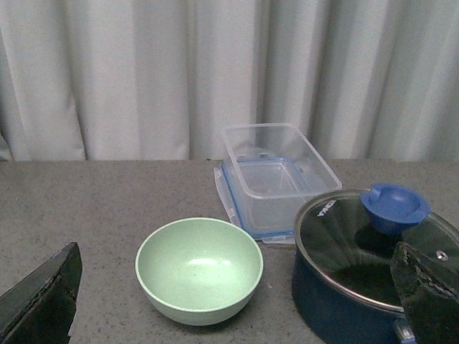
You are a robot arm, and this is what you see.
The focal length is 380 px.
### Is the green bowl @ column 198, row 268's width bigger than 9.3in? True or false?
false

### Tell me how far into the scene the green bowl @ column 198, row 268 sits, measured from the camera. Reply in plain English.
About 17.6in.

